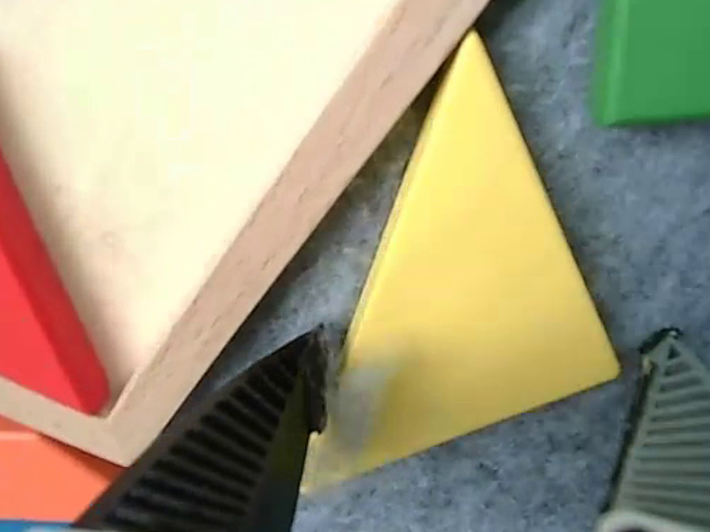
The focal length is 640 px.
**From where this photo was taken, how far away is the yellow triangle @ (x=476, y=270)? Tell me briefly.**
That's 10.5 centimeters.

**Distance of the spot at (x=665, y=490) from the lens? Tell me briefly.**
Approximately 8.3 centimeters.

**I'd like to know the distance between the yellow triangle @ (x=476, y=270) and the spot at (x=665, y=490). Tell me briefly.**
Around 4.1 centimeters, point to point.

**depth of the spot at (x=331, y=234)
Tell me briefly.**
It's roughly 10.9 centimeters from the lens.

